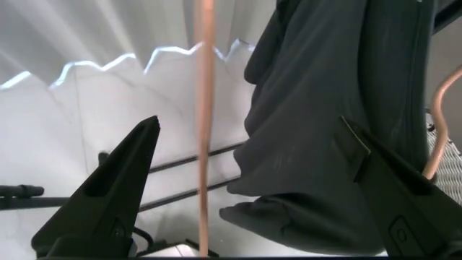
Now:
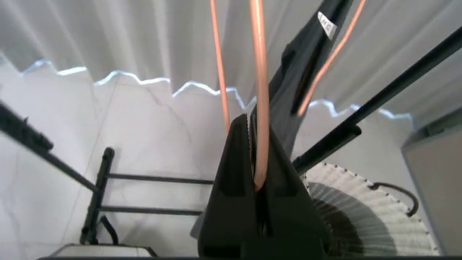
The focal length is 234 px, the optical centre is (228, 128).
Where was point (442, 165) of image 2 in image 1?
[439, 57]
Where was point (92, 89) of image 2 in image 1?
[51, 94]
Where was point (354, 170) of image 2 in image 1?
hidden
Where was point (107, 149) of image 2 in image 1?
[100, 155]
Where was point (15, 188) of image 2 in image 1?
[25, 227]
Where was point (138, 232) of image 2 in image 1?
[167, 222]
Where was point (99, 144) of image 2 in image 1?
[89, 151]
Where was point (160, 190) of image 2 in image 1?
[172, 176]
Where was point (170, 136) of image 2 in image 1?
[160, 118]
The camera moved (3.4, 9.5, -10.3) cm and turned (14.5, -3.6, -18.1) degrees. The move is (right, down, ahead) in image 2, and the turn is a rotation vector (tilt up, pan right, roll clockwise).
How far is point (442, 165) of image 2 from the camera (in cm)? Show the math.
In image 1: (439, 57)
Lens distortion: too large to triangulate
Estimated depth ≈ 122.5 cm
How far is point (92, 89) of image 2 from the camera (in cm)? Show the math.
In image 1: (51, 94)
Lens distortion: small
Without the rotation = (51, 94) rotated by (-14.5, 3.6, 18.1) degrees = (87, 105)
Shift in y = 105 - 89 = 16 px
Pixels from centre = 105 - 128 = -23 px
Depth = (focal length * move down - pixels from centre * move ahead) / shift = (234 * 9.5 - (-23) * (-10.3)) / 16 = (2223 - 236.9) / 16 = 1986.1 / 16 = 124.1 cm
